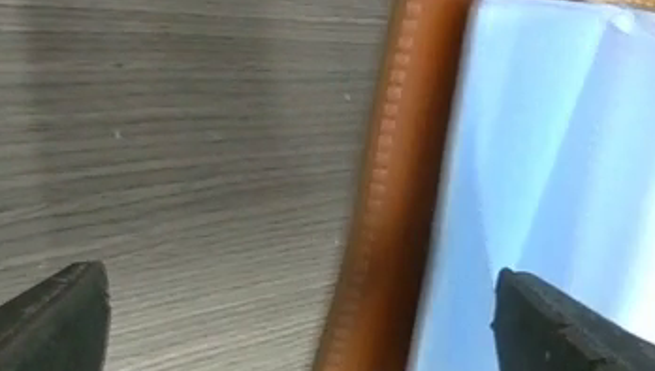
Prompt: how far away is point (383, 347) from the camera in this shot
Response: 6.3 inches

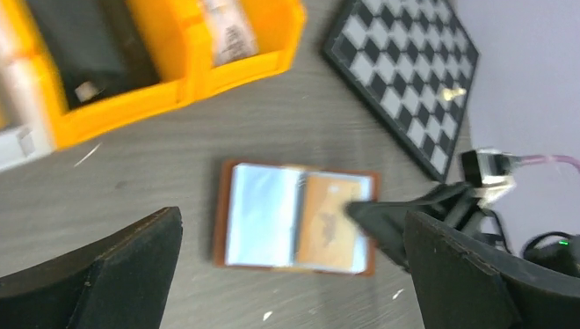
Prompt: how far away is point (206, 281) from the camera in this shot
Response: 14.5 inches

